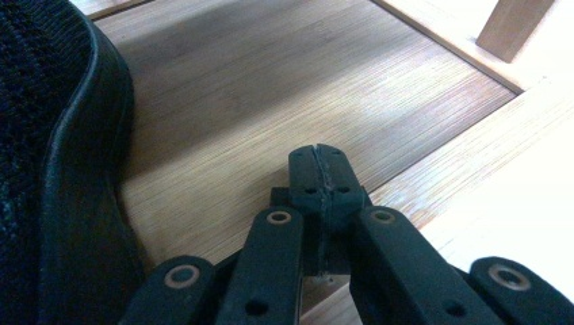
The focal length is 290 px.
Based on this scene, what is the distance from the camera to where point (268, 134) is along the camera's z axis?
0.436ft

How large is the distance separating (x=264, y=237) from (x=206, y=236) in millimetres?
52

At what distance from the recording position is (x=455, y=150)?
0.388ft

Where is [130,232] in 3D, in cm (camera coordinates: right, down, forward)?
(-5.9, 2.6, 10.9)

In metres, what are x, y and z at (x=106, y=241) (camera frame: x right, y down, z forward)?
(-0.053, 0.023, 0.086)

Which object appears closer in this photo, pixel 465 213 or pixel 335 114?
pixel 465 213

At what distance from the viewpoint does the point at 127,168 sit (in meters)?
0.128

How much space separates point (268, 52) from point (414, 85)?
79mm

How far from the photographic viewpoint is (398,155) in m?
0.123

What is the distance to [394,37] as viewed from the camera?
16.2 centimetres

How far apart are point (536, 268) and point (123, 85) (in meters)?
0.183

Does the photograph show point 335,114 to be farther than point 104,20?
No

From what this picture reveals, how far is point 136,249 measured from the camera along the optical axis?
0.316ft

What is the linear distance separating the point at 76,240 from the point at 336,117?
0.106 m

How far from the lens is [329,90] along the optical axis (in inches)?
5.69

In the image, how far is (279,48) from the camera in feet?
0.537

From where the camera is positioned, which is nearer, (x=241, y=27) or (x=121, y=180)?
(x=121, y=180)
